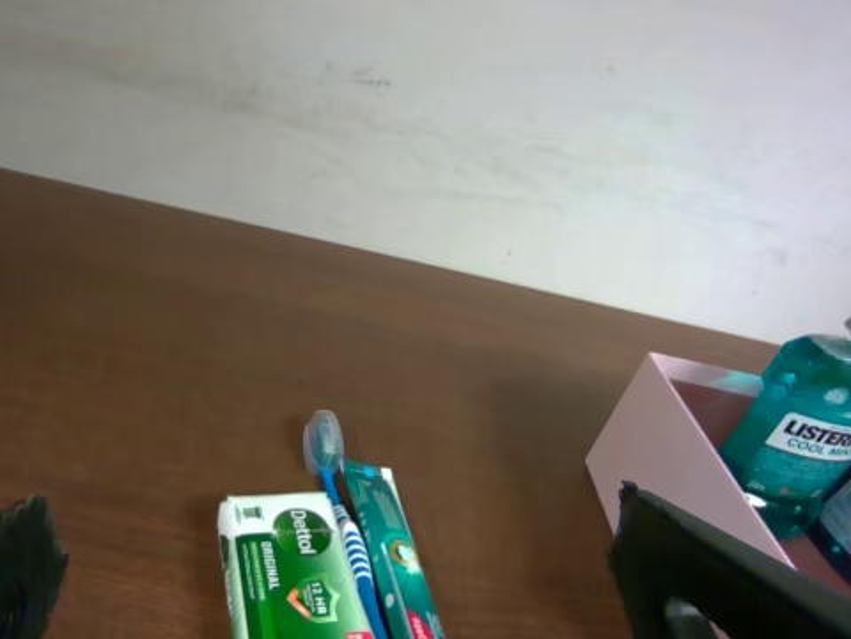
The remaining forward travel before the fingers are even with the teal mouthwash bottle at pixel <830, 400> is 182 mm.
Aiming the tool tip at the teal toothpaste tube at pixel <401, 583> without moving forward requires 28 mm right and 151 mm down.
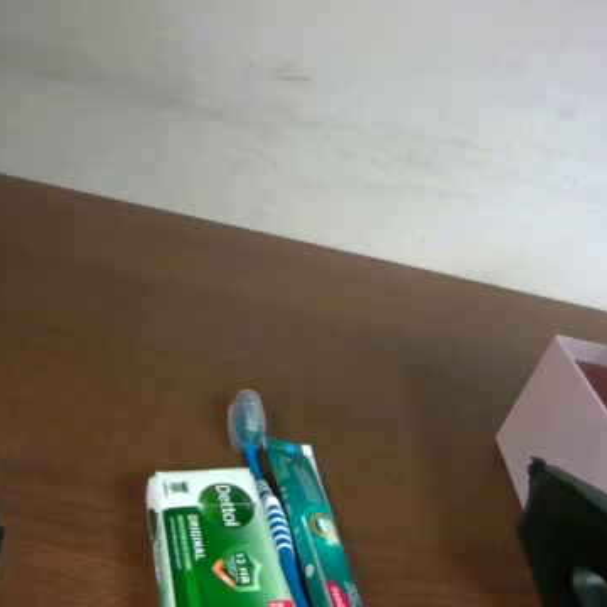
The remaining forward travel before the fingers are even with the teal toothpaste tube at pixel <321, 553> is 113 mm.
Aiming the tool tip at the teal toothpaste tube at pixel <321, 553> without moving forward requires 28 mm right and 152 mm down.
